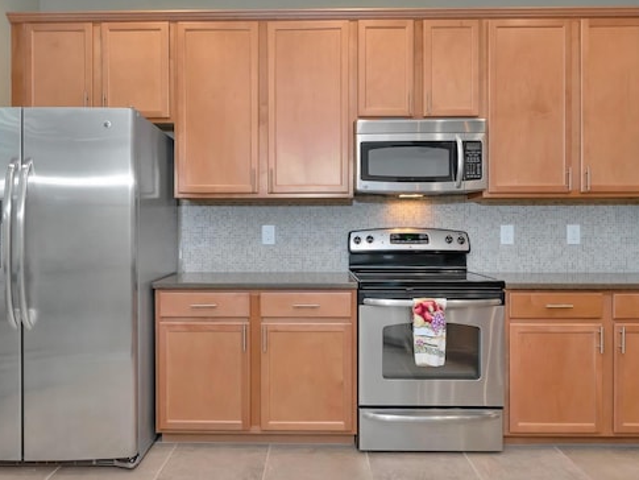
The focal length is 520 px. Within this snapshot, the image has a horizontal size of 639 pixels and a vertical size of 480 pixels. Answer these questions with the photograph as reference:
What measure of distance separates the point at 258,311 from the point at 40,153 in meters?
1.35

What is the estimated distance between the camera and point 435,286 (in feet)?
9.15

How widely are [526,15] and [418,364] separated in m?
2.11

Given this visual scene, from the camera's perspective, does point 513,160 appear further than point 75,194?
Yes

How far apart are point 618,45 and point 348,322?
2.26 m

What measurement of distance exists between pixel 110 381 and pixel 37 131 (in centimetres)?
126

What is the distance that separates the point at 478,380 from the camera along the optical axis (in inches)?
110

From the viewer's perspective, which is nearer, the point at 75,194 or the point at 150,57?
the point at 75,194

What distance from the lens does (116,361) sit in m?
2.50

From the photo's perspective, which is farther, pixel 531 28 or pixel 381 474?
pixel 531 28

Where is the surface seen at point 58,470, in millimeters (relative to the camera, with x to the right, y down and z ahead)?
(-1288, 1134, 2526)

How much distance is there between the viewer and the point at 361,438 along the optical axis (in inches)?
109

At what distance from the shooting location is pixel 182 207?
3421 millimetres

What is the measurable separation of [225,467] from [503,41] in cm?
281

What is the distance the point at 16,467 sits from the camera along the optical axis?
254 cm

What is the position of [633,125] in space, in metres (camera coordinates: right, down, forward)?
(1.83, -0.67, 3.09)

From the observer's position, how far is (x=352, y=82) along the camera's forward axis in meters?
3.07

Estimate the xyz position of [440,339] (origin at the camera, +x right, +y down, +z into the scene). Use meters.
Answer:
(0.63, 0.52, 2.72)

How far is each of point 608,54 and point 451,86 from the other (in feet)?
3.04

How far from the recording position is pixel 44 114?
8.01 ft

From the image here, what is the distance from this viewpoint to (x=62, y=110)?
2448mm
